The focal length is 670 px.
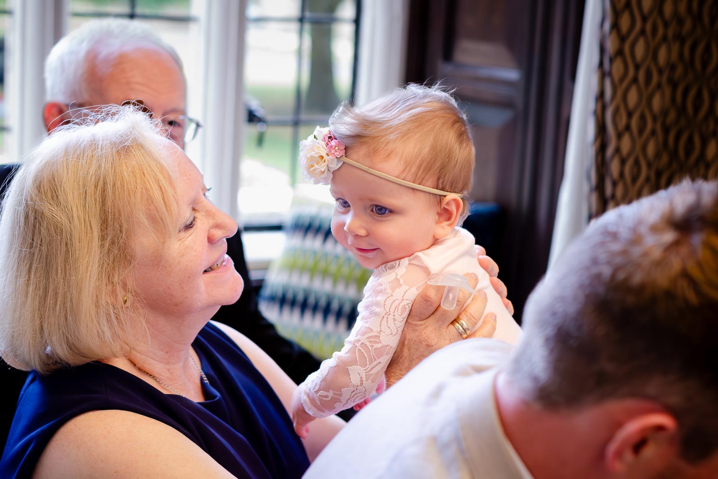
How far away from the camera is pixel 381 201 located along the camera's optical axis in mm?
1419

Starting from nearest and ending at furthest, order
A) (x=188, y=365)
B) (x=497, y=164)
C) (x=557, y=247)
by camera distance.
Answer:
1. (x=188, y=365)
2. (x=557, y=247)
3. (x=497, y=164)

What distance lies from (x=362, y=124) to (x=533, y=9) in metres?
2.06

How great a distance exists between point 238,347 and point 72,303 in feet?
1.90

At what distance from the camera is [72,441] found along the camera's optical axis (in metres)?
1.17

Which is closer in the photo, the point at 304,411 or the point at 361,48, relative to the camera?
the point at 304,411

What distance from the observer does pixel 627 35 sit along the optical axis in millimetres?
2701

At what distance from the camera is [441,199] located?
1.47 metres

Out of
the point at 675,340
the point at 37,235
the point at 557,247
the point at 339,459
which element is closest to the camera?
the point at 675,340

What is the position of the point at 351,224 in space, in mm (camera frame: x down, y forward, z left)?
(-32, 1444, 16)

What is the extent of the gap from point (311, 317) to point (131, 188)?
6.72 ft

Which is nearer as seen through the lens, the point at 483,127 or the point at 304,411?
the point at 304,411

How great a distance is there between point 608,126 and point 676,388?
2.34 meters

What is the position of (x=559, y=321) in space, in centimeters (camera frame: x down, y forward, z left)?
(9, 70, -21)

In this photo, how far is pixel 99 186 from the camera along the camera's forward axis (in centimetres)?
128

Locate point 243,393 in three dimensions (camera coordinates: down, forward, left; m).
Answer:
(0.36, 1.58, 0.27)

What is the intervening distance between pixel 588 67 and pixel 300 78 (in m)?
1.72

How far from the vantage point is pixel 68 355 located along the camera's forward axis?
125 centimetres

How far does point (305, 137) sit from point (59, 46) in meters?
1.78

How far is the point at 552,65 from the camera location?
3.08 metres

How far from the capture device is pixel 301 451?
1.67 metres

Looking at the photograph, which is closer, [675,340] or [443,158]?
[675,340]

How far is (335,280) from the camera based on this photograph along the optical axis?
324 cm
